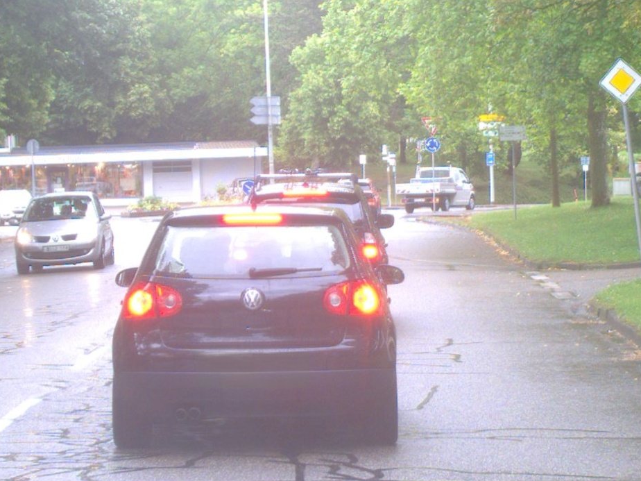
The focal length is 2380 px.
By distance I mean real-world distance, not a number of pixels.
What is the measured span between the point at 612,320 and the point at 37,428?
12.7 m

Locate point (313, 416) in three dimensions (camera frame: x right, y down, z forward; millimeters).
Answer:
(-43, 1011, 13713)

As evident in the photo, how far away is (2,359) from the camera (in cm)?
2224

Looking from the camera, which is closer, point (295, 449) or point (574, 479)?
point (574, 479)

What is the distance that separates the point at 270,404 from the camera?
13.6 m

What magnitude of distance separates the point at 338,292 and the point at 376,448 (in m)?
1.08

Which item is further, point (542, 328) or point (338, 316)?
point (542, 328)

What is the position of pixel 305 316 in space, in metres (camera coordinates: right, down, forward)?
(-0.09, 0.43, 13.68)

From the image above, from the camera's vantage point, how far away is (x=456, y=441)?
14.7 m

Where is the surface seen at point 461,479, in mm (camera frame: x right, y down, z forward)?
(755, 1267, 12676)

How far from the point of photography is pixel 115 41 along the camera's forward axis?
49.1 m

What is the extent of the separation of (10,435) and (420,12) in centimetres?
4802

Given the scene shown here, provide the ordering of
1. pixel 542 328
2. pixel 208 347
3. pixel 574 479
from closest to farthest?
pixel 574 479 < pixel 208 347 < pixel 542 328

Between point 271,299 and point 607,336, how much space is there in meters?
11.4

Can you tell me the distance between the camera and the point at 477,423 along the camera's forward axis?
52.6 ft

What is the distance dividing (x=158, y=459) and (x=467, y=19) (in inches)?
1679

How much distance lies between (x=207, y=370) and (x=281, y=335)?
479 millimetres

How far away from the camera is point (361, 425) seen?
1409 centimetres

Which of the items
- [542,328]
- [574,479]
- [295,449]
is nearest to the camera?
[574,479]

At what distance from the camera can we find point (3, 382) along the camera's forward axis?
19.7 m

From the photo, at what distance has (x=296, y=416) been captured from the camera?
542 inches

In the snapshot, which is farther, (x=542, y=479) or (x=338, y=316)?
(x=338, y=316)

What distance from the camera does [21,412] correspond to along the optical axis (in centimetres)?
1684
